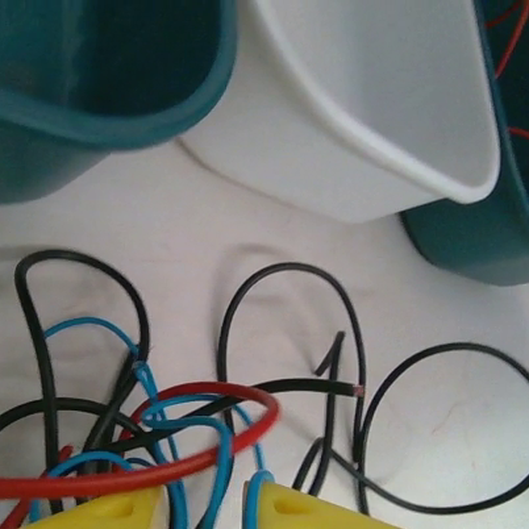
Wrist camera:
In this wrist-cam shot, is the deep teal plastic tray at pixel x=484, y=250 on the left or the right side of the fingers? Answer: Looks like right.
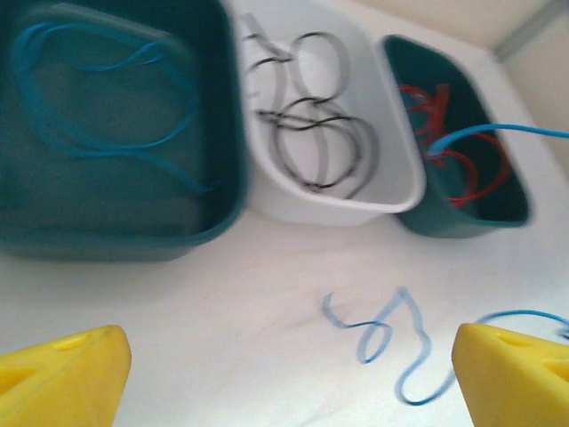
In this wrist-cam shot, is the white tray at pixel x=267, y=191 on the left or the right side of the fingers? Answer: Looks like left.
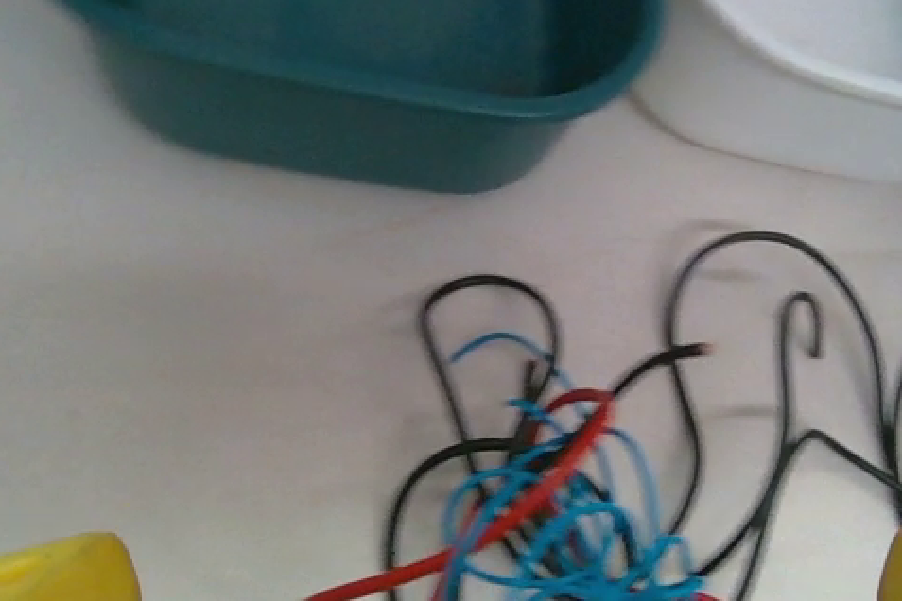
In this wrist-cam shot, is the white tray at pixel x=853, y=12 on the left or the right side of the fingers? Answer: Looks like right.
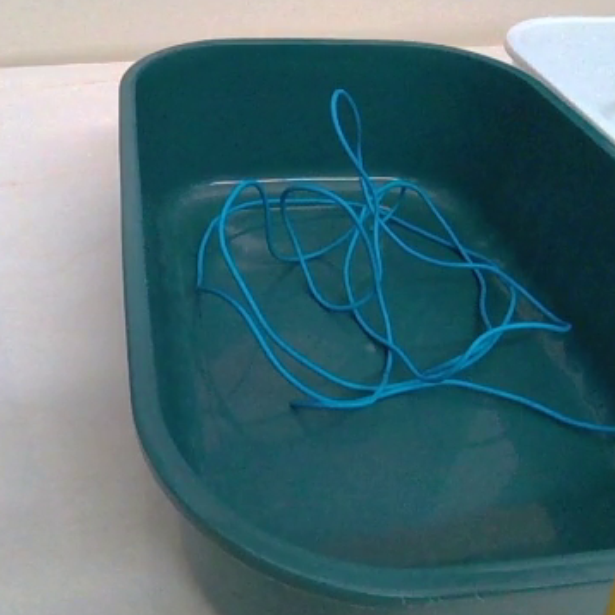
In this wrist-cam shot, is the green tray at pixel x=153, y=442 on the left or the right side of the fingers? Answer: Looks like left.
